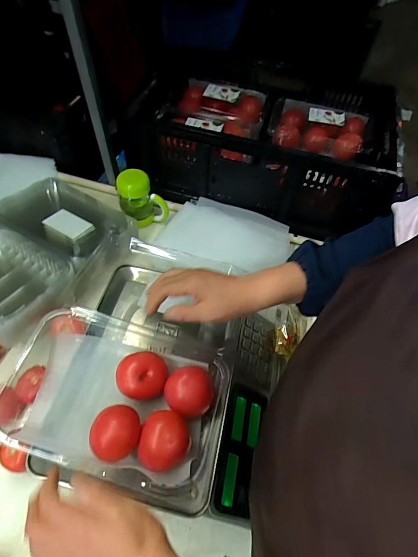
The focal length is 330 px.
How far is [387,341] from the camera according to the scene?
0.801ft

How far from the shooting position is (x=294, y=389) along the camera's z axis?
0.339 m

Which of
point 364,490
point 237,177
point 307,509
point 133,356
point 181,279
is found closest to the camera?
point 364,490

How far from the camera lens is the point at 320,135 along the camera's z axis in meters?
0.880

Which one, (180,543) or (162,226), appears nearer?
(180,543)

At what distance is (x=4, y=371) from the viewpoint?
626 mm

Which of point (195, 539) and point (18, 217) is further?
point (18, 217)

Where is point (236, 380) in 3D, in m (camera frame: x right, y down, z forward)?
(0.045, 0.168, 0.544)

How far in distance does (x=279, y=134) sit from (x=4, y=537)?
38.25 inches

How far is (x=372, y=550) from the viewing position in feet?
0.600

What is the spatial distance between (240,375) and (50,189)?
0.623m

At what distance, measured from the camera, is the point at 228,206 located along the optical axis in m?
0.820

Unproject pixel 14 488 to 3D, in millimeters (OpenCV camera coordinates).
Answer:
(-291, 314, 495)

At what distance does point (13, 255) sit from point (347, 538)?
73.1 cm

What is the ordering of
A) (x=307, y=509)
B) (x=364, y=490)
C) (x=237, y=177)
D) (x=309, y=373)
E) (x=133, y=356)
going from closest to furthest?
(x=364, y=490), (x=307, y=509), (x=309, y=373), (x=133, y=356), (x=237, y=177)

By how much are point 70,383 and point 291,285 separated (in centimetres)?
33.9

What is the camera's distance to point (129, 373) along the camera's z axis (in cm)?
44.1

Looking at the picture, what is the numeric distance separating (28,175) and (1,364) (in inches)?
21.39

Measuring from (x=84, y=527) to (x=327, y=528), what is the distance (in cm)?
20.9

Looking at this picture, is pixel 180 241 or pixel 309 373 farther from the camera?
pixel 180 241

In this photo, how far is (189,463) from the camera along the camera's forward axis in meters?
0.407

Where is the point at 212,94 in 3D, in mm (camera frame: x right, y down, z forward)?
(10, -523, 940)

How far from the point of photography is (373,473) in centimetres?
19.6
